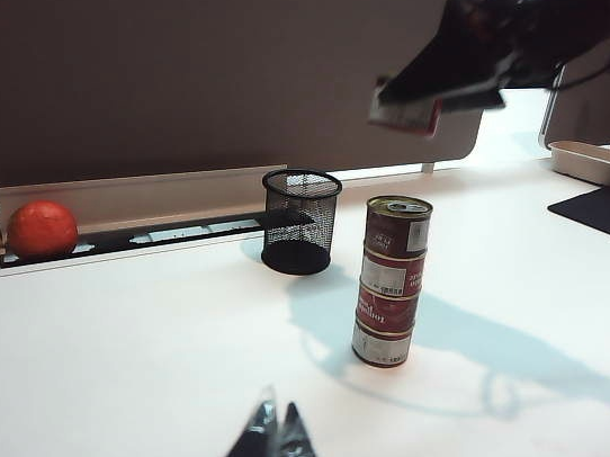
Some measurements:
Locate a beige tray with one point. column 598, row 161
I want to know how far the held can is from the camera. 0.37 m
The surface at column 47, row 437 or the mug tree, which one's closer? no mug tree in this image
